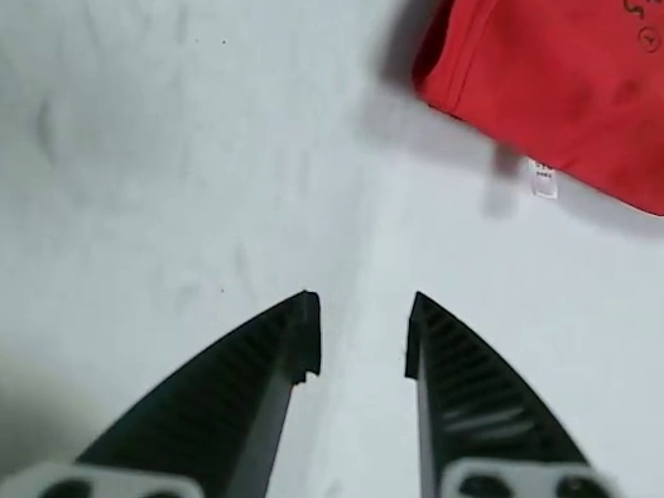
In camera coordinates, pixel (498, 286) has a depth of 25.9 centimetres.
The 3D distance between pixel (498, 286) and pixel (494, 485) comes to 19.2 centimetres.
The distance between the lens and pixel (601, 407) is 27.3 centimetres.
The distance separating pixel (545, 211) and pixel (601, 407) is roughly 9.9 centimetres.
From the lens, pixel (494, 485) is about 7.5 centimetres away.
